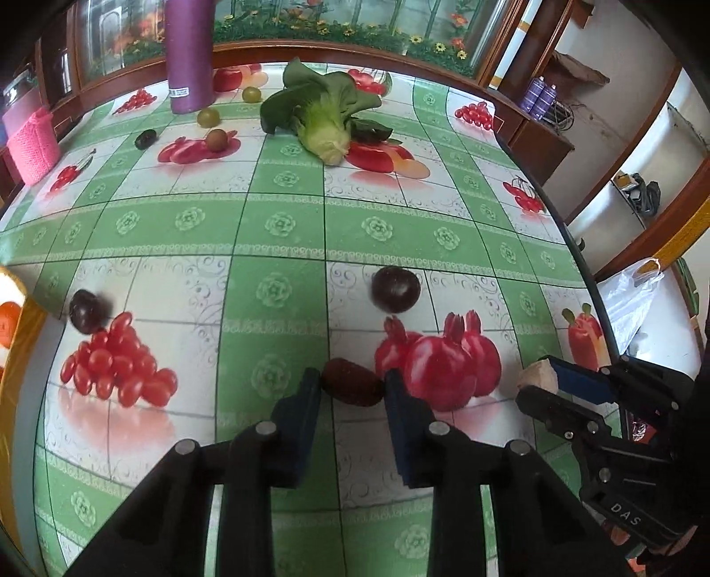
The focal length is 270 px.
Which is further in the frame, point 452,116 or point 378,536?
point 452,116

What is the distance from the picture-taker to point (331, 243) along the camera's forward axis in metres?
0.175

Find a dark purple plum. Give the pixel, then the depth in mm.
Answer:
(395,289), 147 mm

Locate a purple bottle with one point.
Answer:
[189,53]

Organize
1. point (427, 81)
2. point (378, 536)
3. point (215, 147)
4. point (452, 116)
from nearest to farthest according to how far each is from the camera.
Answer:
point (378, 536), point (215, 147), point (427, 81), point (452, 116)

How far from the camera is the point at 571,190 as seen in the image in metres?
0.983

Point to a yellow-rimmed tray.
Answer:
[20, 351]

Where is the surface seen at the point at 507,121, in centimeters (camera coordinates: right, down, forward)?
(70.2, -82.2, 85.9)

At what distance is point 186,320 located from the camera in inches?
5.14

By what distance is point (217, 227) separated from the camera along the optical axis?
16.2 centimetres

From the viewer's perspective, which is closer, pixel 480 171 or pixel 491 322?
pixel 491 322

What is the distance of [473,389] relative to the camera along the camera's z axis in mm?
148

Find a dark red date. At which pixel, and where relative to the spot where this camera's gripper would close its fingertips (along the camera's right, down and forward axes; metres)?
(353,389), offset (0.001, 0.002, -0.014)

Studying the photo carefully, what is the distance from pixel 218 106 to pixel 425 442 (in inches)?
15.51

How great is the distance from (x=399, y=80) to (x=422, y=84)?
3.7cm

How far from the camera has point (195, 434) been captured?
106 millimetres

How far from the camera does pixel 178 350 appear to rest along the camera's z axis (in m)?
0.122

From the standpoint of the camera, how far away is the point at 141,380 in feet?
0.359

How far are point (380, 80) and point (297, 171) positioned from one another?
26.5cm

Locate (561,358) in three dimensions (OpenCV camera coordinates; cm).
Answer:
(17.6, 4.4, 17.5)

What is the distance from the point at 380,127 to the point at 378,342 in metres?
0.205
